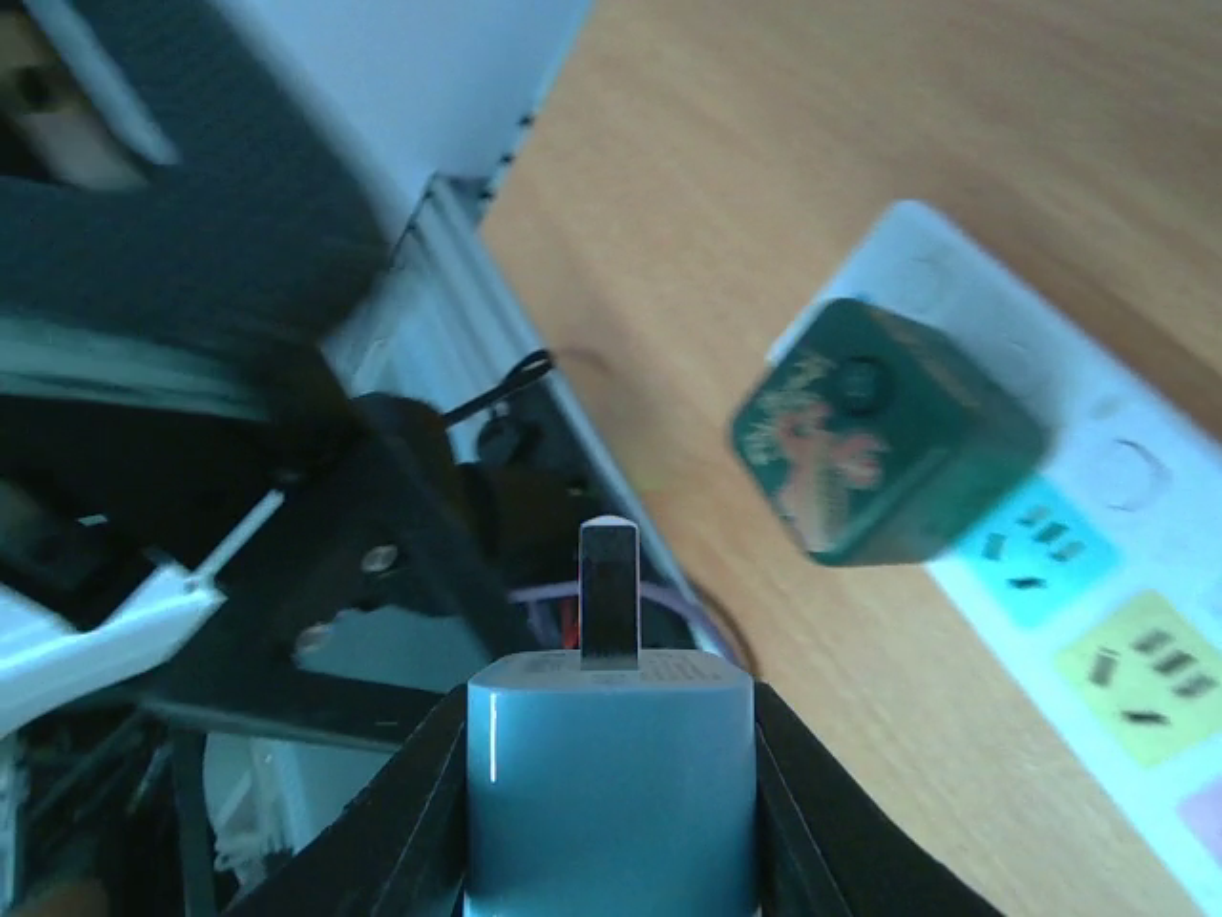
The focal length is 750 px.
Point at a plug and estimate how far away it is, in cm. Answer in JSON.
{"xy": [608, 746], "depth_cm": 6.7}
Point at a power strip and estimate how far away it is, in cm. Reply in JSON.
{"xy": [1089, 581], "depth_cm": 20.0}
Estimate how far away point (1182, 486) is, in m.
0.186
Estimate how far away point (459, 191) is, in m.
0.568
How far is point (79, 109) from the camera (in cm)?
10.5
